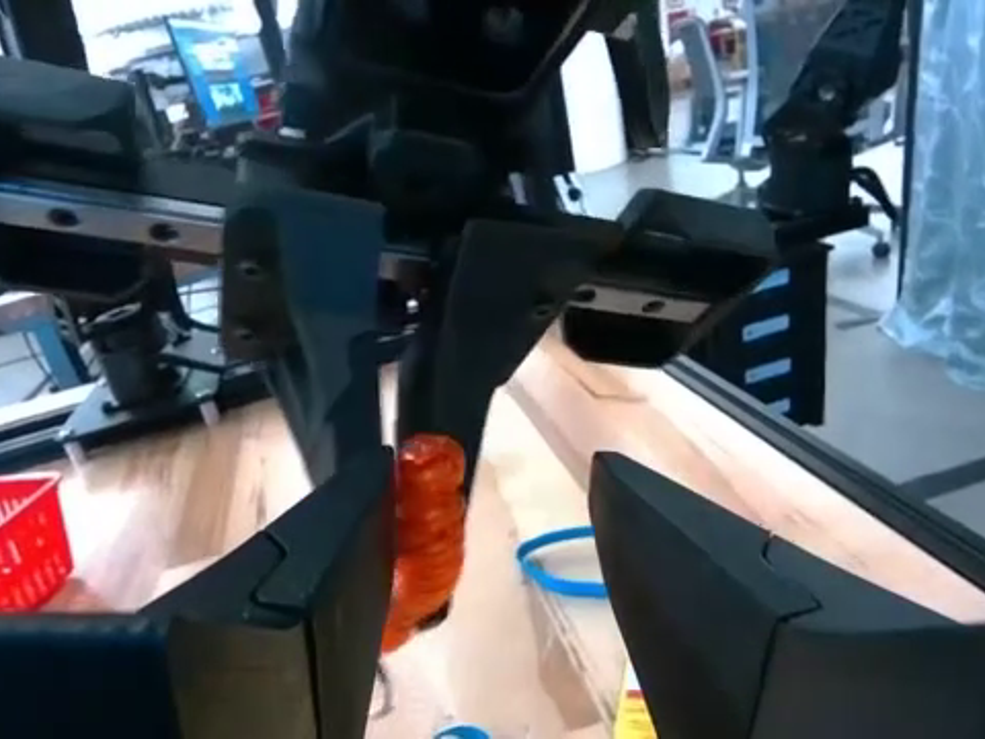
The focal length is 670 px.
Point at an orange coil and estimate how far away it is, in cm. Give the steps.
Pixel: (434, 462)
Endpoints: (421, 619), (436, 435)
Apparent size = √((436 - 421)² + (619 - 435)²) = 185 px
Physical size ≈ 3.2 cm
Depth = focal length × physical size / apparent size = 670 × 3.2 / 185 = 11.6 cm
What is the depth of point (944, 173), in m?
1.87
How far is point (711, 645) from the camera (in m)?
0.07
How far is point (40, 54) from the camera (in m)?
0.41
